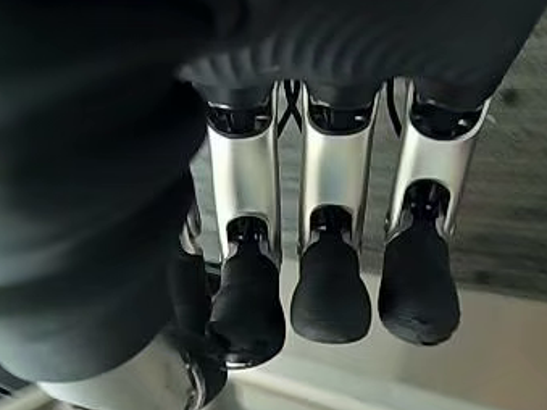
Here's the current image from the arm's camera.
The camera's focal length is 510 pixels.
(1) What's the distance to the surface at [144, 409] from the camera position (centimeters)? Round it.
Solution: About 8 centimeters.
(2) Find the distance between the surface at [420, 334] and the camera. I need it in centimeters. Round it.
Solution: About 10 centimeters.
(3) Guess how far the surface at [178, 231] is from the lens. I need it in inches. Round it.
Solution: About 3 inches.
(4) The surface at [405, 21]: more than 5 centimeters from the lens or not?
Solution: Yes.
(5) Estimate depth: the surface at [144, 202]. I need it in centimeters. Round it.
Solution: About 6 centimeters.
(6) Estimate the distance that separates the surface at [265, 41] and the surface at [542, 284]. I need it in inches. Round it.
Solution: About 24 inches.
